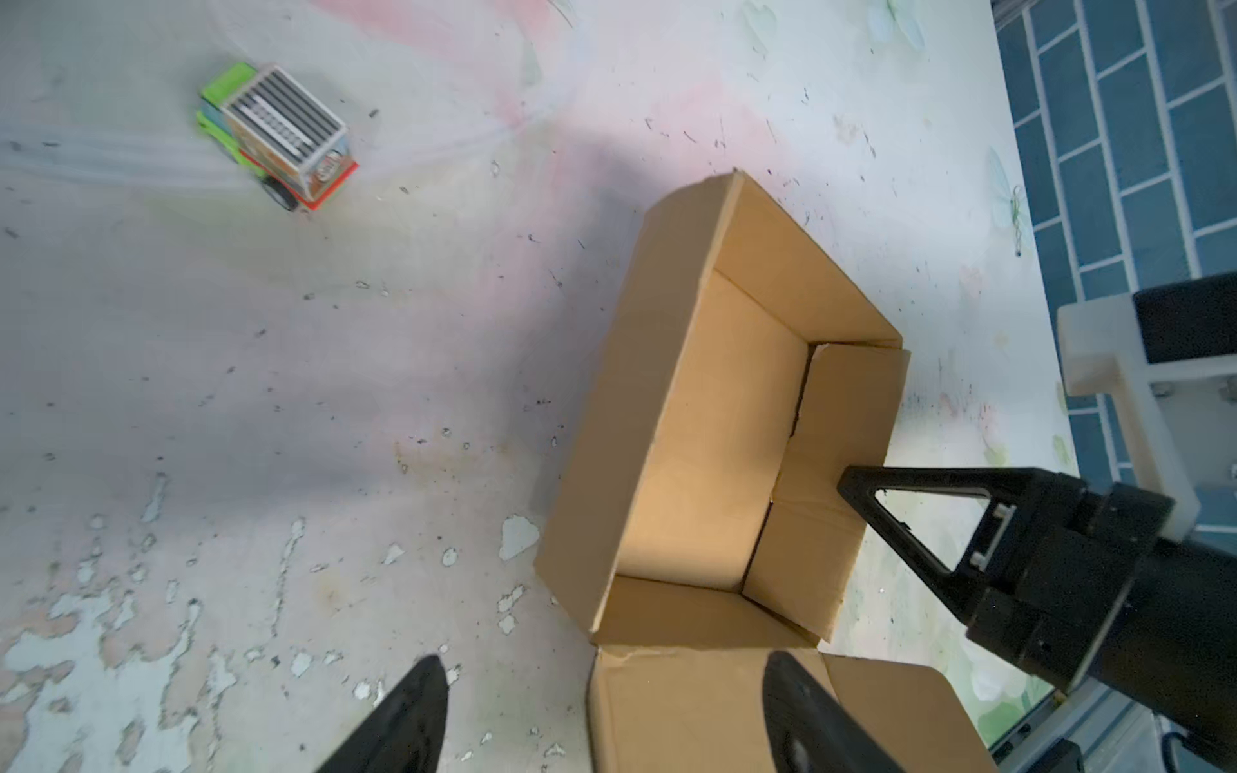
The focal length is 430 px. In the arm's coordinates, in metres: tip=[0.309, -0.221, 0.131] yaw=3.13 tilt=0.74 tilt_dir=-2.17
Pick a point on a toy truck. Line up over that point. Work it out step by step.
Toy truck: pixel (281, 137)
Where the gripper would land: (479, 572)
Offset right in the image ~ -0.081 m
Offset up in the image ~ 0.152 m
Image right, in the arm's axes = (cos(yaw), sin(yaw)) = (cos(3.13), sin(3.13)) = (-1.000, 0.012)
Image up, in the arm's axes = (-sin(yaw), cos(yaw)) = (-0.012, -1.000)
Move = offset right * image right + offset up * image up = -0.081 * (-1.000, 0.012) + 0.152 * (-0.012, -1.000) = (0.079, -0.153) m
Goal = tip + move = (0.309, -0.221) + (0.079, -0.153) = (0.388, -0.374) m
Length of the move = sqrt(0.079**2 + (-0.153)**2) = 0.172 m
Already lined up (within 0.02 m)? 0.172 >= 0.02, so no
